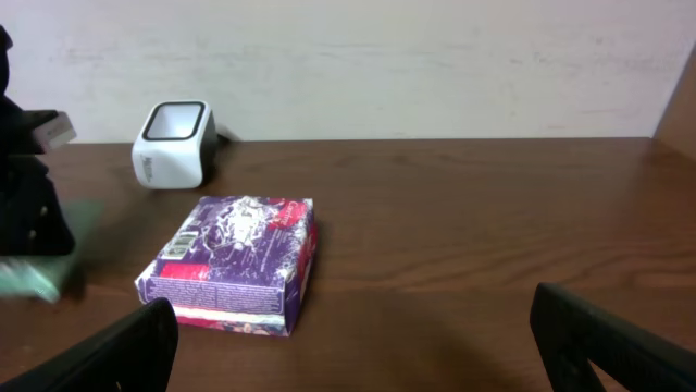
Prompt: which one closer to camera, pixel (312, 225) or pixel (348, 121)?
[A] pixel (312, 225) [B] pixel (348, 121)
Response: A

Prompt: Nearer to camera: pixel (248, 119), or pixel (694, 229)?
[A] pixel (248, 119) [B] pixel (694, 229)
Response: B

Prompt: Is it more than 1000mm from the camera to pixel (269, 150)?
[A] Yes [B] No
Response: B

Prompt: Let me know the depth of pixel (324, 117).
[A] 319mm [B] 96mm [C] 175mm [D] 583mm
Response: D

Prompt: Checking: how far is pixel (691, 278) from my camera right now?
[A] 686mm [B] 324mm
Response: B

